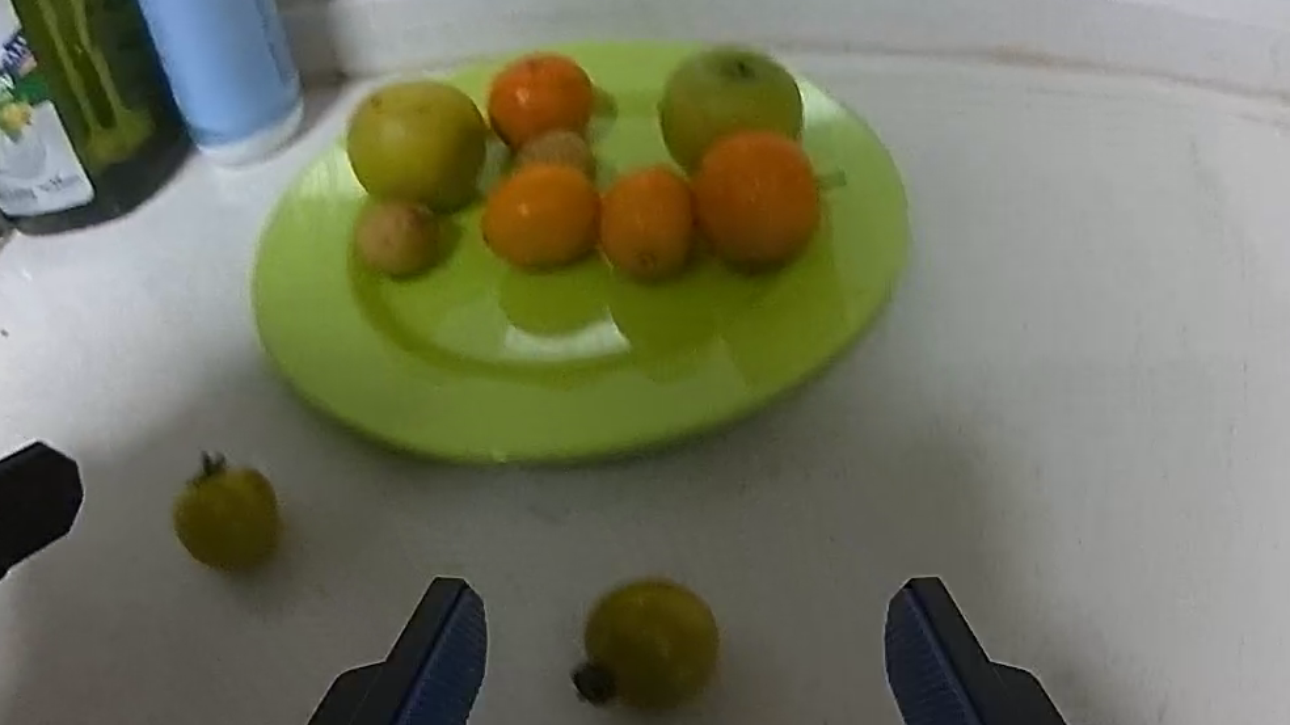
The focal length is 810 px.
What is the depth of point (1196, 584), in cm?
17.7
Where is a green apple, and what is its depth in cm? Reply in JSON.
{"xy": [728, 89], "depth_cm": 25.0}
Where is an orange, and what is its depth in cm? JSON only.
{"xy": [757, 190], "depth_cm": 22.7}
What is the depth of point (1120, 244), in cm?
26.8
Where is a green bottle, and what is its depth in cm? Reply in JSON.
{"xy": [51, 60], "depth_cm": 24.6}
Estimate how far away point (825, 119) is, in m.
0.29
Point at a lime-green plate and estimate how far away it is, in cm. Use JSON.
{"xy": [488, 362], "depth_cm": 23.0}
